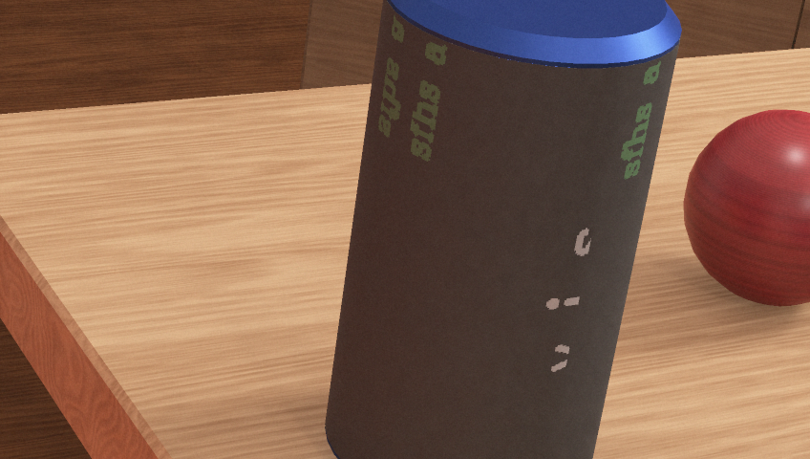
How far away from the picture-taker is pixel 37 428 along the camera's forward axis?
2.037 m

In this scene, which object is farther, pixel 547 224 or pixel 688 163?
pixel 688 163

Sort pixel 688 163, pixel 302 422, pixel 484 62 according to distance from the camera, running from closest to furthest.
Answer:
pixel 484 62, pixel 302 422, pixel 688 163

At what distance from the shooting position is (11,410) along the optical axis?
81.12 inches

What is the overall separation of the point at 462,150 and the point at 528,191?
0.054 feet

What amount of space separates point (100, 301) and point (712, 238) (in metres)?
0.171

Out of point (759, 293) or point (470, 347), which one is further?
point (759, 293)

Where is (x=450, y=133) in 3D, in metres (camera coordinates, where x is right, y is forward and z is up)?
(0.010, 0.428, 0.020)

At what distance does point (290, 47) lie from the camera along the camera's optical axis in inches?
119.75

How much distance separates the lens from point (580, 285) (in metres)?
0.445

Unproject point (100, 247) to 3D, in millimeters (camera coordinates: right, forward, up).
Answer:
(-86, 569, -5)

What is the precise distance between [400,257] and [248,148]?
0.663 feet

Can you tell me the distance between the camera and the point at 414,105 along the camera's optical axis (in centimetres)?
43.2

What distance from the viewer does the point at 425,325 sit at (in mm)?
448

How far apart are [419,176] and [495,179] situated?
18 millimetres

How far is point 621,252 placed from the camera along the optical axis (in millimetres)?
451

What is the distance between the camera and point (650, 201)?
0.646 m

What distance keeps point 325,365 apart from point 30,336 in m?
0.089

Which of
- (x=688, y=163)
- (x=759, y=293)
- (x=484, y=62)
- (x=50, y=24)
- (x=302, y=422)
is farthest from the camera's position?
(x=50, y=24)

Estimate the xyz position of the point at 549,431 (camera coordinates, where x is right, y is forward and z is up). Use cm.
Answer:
(3.3, 46.2, -4.6)

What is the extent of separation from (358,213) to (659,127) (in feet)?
0.232

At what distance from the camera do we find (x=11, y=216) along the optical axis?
57.8 centimetres

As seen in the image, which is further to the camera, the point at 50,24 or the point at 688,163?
the point at 50,24
